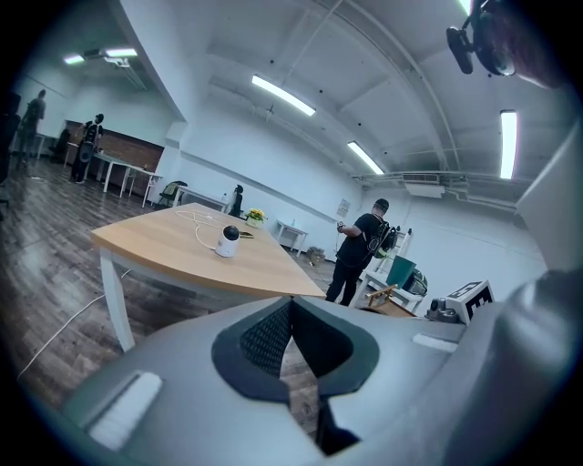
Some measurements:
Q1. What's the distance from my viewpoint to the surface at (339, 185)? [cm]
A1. Around 420 cm.

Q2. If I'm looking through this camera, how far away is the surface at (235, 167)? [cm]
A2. It's roughly 307 cm from the lens.

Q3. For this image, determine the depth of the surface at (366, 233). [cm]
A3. Roughly 149 cm.

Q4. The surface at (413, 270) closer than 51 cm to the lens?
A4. No.

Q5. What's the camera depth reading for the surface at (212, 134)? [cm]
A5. Around 262 cm.

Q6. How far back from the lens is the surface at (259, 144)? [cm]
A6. 309 cm from the camera.

